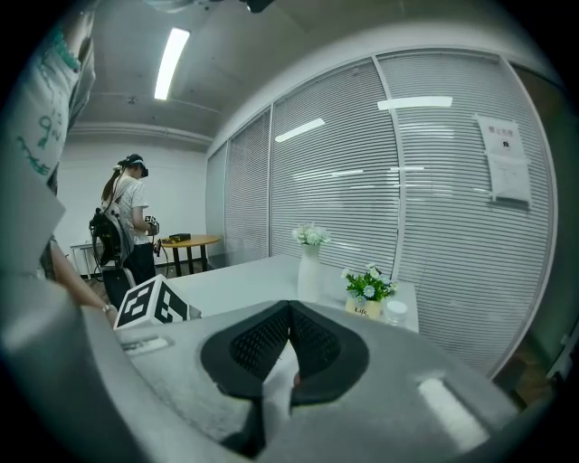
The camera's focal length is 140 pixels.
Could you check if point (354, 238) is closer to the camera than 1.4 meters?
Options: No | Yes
Yes
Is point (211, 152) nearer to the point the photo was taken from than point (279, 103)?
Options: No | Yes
No
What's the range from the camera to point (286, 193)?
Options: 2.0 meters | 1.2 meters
1.2 meters
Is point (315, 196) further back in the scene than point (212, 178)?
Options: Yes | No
No
